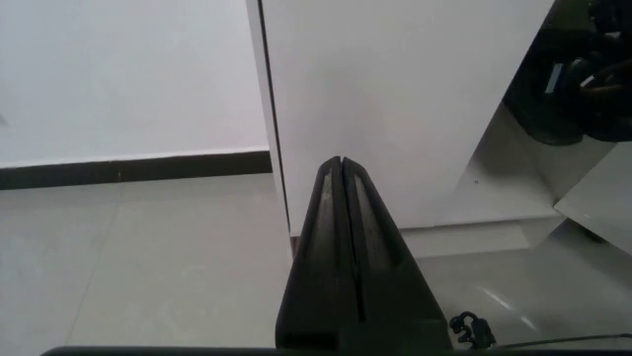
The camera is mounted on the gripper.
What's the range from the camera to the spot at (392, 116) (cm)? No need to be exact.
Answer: Roughly 29 centimeters.
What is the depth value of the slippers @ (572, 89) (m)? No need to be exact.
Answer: The camera is 0.31 meters from the slippers @ (572, 89).
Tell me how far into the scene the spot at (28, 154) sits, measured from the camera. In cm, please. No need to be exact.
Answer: 58 centimeters.
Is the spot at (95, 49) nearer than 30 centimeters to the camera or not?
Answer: no
